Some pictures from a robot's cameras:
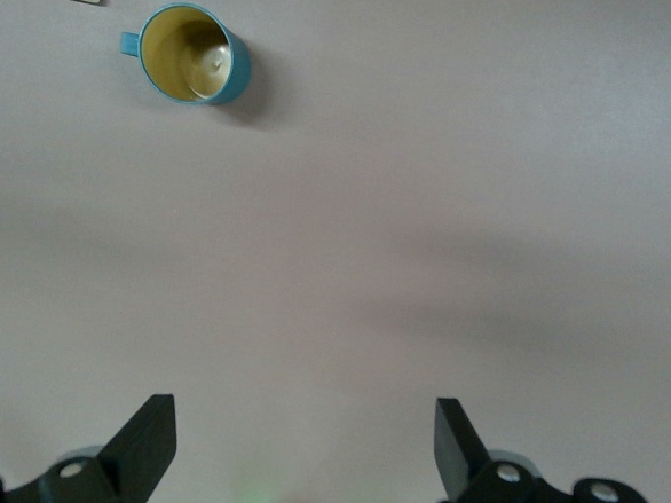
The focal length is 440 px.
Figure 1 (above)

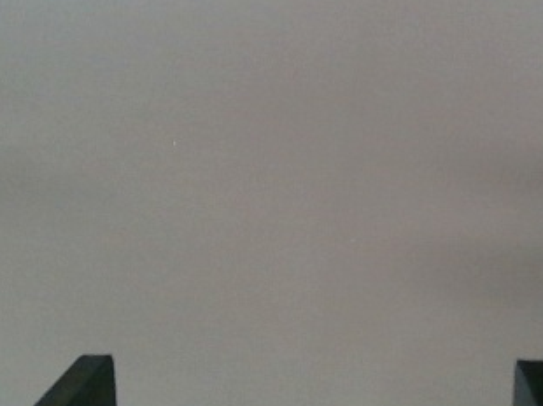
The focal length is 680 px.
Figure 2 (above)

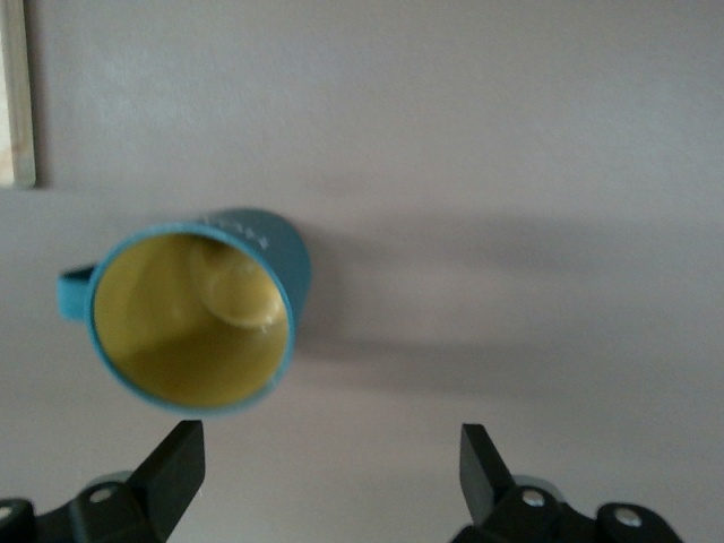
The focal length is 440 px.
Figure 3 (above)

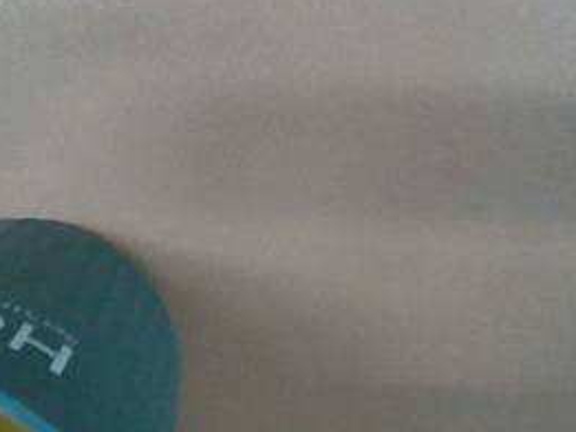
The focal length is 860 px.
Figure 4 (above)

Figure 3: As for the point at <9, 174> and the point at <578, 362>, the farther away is the point at <578, 362>.
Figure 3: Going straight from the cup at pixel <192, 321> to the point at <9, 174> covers 5.1 inches.
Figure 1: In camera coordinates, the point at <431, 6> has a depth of 17.6 inches.
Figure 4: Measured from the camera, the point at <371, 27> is 7.8 inches away.
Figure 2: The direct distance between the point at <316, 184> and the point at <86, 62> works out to 8.4 inches.
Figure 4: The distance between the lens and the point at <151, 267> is 8.2 inches.
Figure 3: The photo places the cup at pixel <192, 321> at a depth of 9.9 inches.
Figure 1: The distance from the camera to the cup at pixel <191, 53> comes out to 18.4 inches.
